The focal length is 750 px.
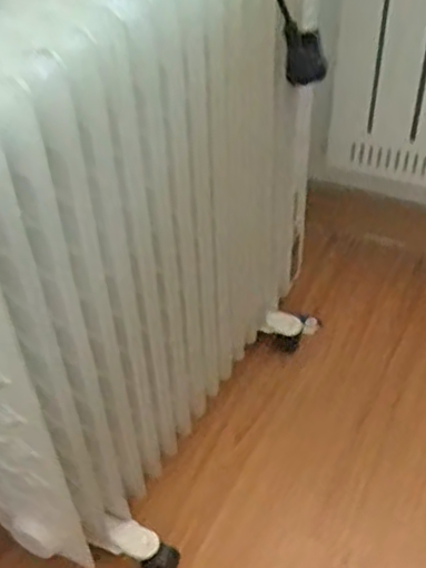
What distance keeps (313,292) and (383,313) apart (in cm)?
14.2

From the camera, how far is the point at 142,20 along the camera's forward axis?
66.0 cm

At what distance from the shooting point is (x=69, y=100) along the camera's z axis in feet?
1.95

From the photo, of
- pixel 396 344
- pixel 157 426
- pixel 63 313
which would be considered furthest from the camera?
pixel 396 344

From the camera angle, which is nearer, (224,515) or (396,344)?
(224,515)

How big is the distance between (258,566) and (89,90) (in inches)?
25.23

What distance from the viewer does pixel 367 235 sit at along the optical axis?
56.50 inches

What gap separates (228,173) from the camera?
2.987 ft

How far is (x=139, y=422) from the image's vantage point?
901 mm

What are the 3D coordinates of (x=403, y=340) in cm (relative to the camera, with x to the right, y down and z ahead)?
(32.6, 9.8, 129.0)

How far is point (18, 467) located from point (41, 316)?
0.689 ft

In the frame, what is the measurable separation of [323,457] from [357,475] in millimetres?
56

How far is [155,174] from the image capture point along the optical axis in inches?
29.60

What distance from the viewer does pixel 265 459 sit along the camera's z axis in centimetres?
108.3

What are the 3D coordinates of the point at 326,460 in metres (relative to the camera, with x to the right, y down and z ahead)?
(0.166, 0.257, 1.070)

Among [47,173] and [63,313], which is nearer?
[47,173]

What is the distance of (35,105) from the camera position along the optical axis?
1.846ft

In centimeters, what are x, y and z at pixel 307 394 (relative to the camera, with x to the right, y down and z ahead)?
(15.1, 17.8, 118.8)

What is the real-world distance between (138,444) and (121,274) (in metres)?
0.27

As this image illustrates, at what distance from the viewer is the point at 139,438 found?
91.5 centimetres

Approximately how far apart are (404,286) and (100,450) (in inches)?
30.81

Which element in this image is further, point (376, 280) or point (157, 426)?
point (376, 280)

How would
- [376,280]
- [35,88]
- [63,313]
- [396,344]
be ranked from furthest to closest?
1. [376,280]
2. [396,344]
3. [63,313]
4. [35,88]
